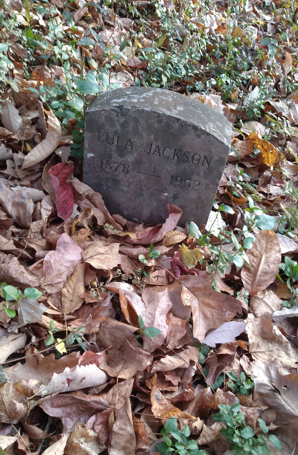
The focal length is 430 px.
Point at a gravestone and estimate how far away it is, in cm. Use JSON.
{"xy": [154, 154], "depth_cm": 97.2}
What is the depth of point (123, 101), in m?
0.929
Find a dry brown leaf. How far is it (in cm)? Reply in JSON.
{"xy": [73, 407], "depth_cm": 73.5}
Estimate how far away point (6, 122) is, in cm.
109.8
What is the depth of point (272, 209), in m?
1.196
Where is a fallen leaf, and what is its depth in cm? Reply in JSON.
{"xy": [41, 368], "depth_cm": 75.9}
